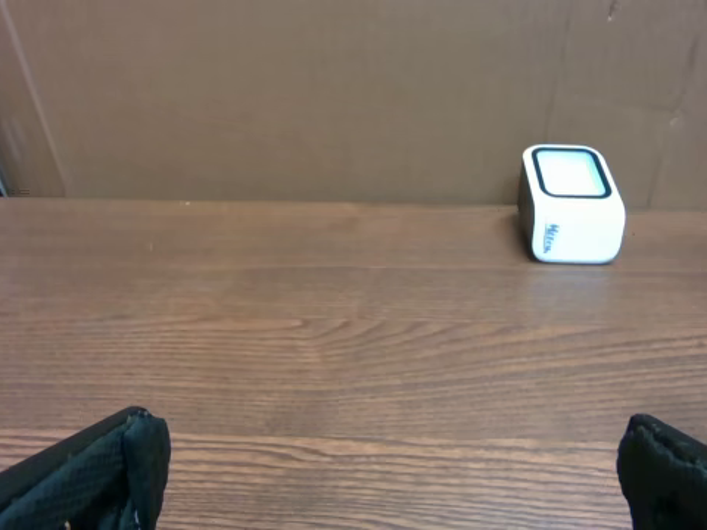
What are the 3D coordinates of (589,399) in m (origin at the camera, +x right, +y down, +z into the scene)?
(0.165, 0.094, 0.321)

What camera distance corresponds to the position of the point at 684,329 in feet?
1.26

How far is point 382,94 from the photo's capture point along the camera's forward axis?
22.88 inches

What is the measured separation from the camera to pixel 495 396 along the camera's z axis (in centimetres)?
32.8

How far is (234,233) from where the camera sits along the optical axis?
0.56 m

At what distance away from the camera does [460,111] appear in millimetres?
575

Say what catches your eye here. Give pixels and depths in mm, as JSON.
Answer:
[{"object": "brown cardboard wall", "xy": [358, 89], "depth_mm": 582}]

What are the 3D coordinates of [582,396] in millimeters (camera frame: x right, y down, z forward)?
(161, 93, 324)

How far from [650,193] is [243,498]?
23.25 inches

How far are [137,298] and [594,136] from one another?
0.54 meters

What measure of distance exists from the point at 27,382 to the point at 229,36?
1.399ft

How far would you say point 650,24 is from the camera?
19.58 inches

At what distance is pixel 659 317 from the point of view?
0.40 m

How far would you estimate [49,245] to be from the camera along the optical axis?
1.804ft

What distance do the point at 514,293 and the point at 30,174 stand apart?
69.3cm

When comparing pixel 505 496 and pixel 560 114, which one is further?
pixel 560 114

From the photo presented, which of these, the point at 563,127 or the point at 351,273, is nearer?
the point at 351,273

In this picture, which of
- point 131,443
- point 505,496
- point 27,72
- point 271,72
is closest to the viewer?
point 131,443
